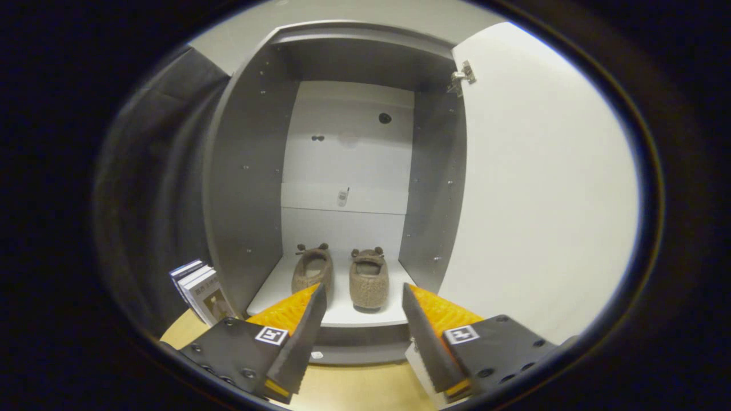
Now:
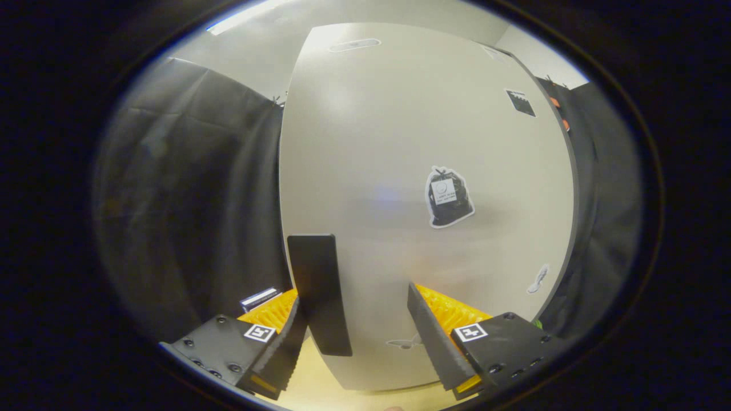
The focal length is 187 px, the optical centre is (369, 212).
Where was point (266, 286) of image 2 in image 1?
[194, 258]
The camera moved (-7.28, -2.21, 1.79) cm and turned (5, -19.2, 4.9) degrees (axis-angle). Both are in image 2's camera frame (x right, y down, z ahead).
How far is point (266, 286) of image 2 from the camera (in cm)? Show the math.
Match in image 1: (194, 258)
Lens distortion: too large to triangulate
Depth ≈ 69.0 cm
